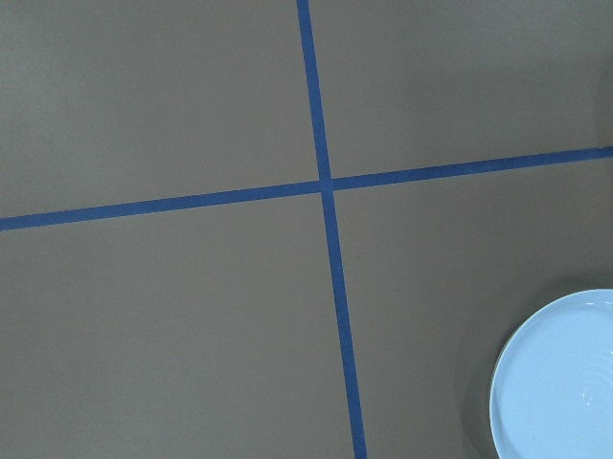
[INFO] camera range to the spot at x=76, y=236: 36 centimetres
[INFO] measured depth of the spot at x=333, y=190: 37 centimetres
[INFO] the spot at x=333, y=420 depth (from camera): 36 centimetres
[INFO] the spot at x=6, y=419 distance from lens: 35 centimetres
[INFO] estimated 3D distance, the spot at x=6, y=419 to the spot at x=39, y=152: 22 centimetres
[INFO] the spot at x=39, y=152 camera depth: 36 centimetres
